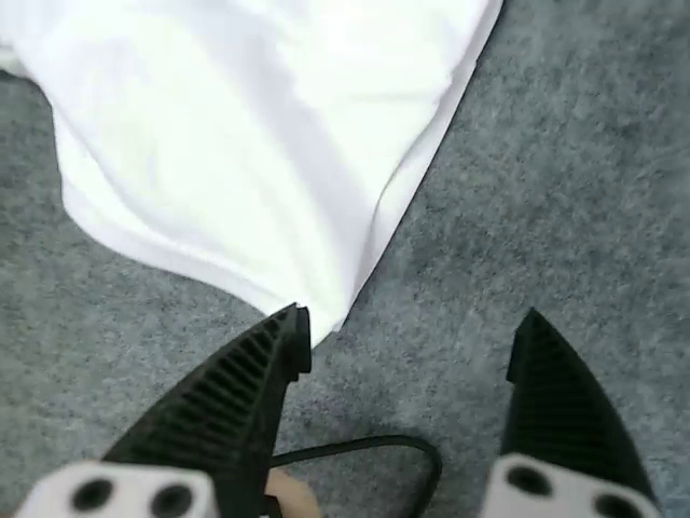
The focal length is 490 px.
- Measured from the camera, is the point at (353, 68) farther than the point at (686, 318)? (Y/N)
- N
- The point at (415, 243) is how far from the camera in inches? Round it.
- 7 inches
- What depth does the camera see the point at (433, 310) at in inches? Round it.
- 7 inches
- From the viewpoint of this shot, is the point at (169, 161) under 10 inches away? (Y/N)
- Y
- Can you tell how far the point at (230, 482) is from the camera in inches? Round it.
- 3 inches
- Find the distance between the point at (22, 67) and the camera. In inches, please. Round it.
- 6 inches
- I need the actual distance from the point at (22, 67) to the point at (415, 243), not the on-screen one. In inches, please. Round it.
- 6 inches
